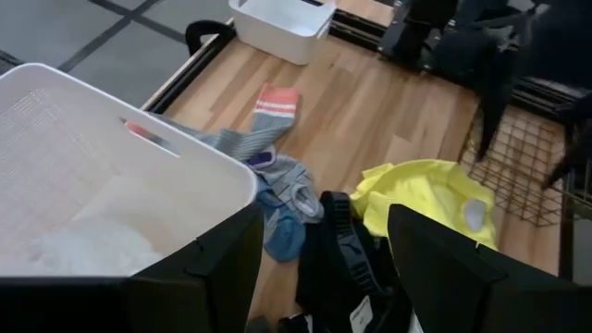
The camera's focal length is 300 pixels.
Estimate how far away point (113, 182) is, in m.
0.479
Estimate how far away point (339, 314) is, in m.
0.385
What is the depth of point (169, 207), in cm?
46.5
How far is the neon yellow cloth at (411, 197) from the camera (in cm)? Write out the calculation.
True size ~ 22.6 cm
Endpoints: (356, 191), (492, 207)
Size in pixels = sqrt((492 - 356)**2 + (207 - 191)**2) = 137 px
Distance = focal length * true size / size in pixels = 300 * 22.6 / 137 = 49.5 cm
